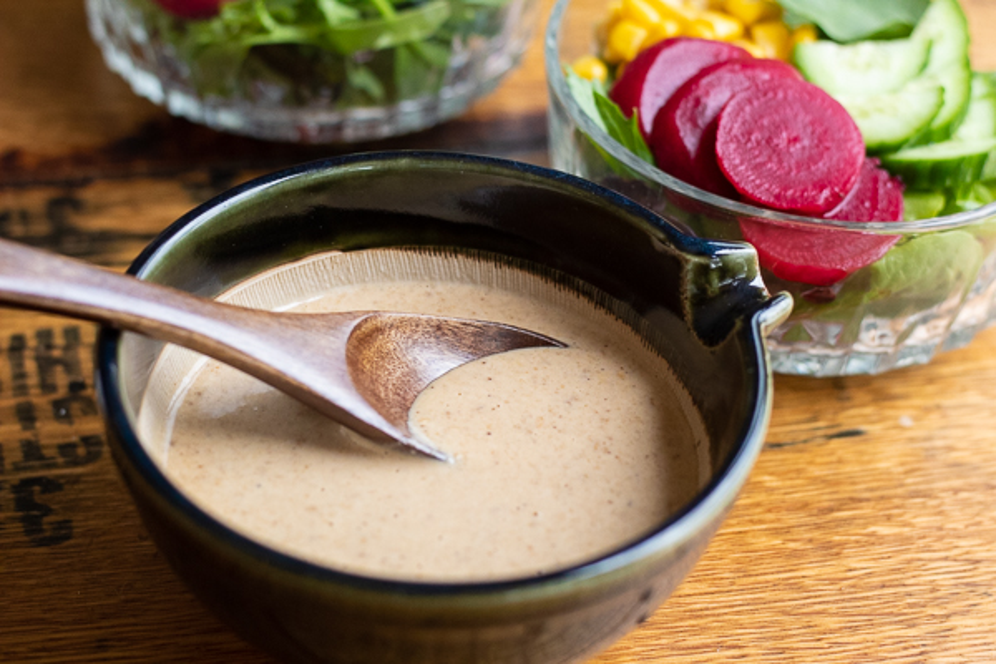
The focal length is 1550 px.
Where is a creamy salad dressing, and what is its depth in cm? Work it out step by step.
Location: (490, 415)
Edge pixels: (141, 430), (704, 435)
Size in the image = sqrt((704 - 141)^2 + (435 - 430)^2) = 563 px
True size: about 12.5 cm
Distance from the camera = focal length * true size / size in the image = 1550 * 12.5 / 563 = 34.4 cm
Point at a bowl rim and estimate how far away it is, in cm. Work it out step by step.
Location: (470, 590)
Edge pixels: (97, 371), (764, 435)
Size in the image = sqrt((764 - 97)^2 + (435 - 371)^2) = 670 px
True size: about 13.1 cm
Distance from the camera = focal length * true size / size in the image = 1550 * 13.1 / 670 = 30.3 cm
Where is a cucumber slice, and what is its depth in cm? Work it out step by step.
Location: (862, 65)
Edge pixels: (795, 65), (927, 60)
Size in the image = sqrt((927 - 795)^2 + (65 - 60)^2) = 132 px
True size: about 3.8 cm
Distance from the camera = focal length * true size / size in the image = 1550 * 3.8 / 132 = 44.6 cm
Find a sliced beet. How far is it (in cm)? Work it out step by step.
Location: (830, 243)
Edge pixels: (766, 268), (902, 198)
Size in the image = sqrt((902 - 766)^2 + (268 - 198)^2) = 153 px
True size: about 3.9 cm
Distance from the camera = focal length * true size / size in the image = 1550 * 3.9 / 153 = 39.5 cm
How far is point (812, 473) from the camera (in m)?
0.404
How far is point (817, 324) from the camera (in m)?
0.415
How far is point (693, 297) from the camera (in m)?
0.353
